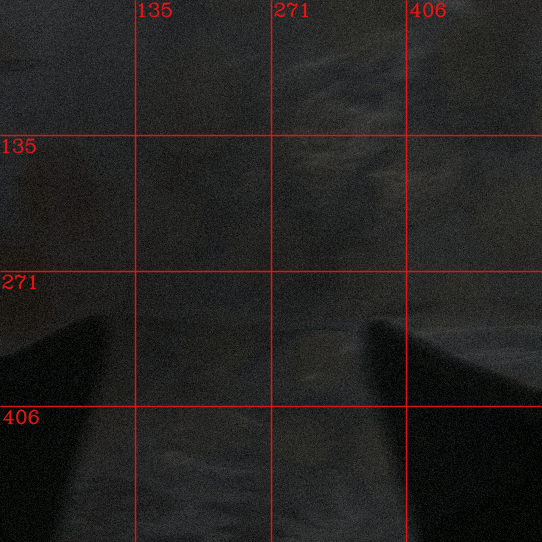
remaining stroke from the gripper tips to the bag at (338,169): 4.2 cm
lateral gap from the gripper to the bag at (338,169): right: 3.5 cm
